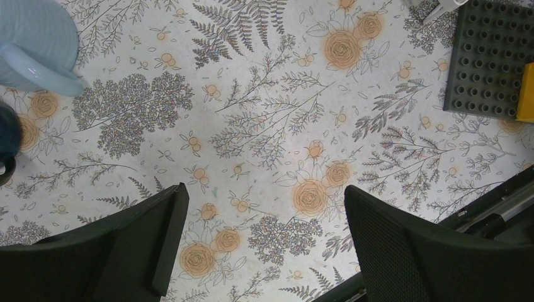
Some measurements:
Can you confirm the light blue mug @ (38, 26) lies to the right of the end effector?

No.

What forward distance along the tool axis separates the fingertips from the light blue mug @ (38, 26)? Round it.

Still 0.16 meters.

